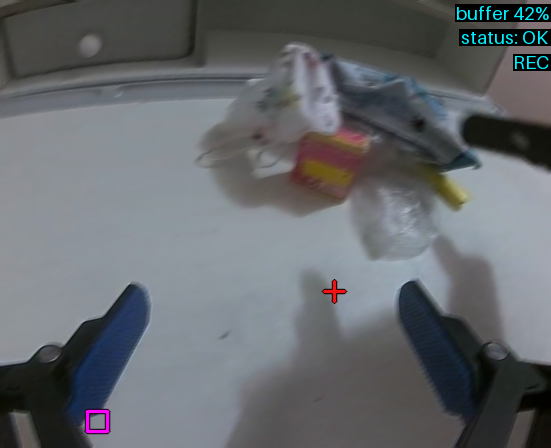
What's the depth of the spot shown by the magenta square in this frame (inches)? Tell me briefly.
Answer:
Looks like 4.6 inches.
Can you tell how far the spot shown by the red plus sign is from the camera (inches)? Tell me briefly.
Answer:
Around 7.3 inches.
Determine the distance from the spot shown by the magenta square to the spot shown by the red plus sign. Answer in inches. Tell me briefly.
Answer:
~5.9 inches
